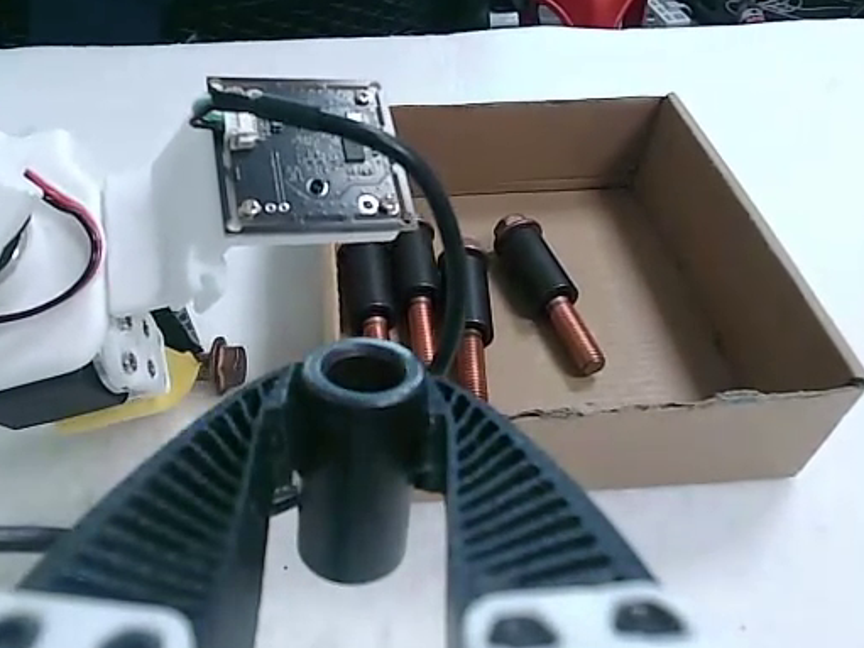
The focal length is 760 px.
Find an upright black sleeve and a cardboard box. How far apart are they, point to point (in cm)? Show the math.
Upright black sleeve: at (362, 479), depth ≈ 12.0 cm
Cardboard box: at (709, 428), depth ≈ 22.0 cm
Difference across the image ≈ 9.7 cm
Depth difference = 22.0 − 12.0 = 10.0 cm
Straight-line distance = √(difference across the image² + depth difference²) = √(9.7² + 10.0²) = 13.9 cm
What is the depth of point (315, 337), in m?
0.286
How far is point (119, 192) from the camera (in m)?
0.182
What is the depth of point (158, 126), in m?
0.387
